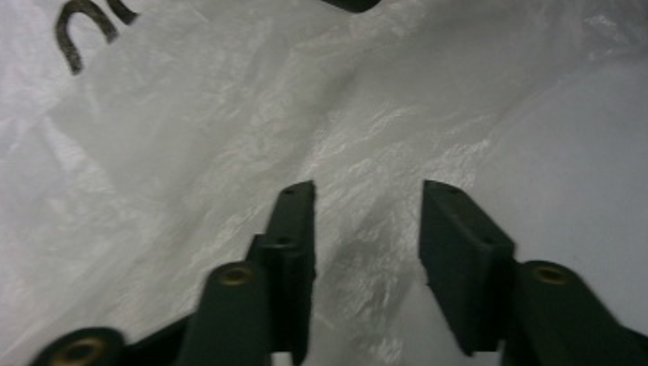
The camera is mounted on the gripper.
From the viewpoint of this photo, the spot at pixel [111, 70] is 160 millimetres away.
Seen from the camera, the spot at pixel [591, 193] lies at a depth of 120 millimetres.
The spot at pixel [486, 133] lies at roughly 132 millimetres from the camera.
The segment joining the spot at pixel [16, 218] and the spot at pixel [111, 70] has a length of 66 millimetres.
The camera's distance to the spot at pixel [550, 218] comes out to 119 millimetres.
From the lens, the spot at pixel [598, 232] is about 115 millimetres away.
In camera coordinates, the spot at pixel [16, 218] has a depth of 139 millimetres.
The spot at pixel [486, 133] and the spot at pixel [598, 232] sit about 46 millimetres from each other.
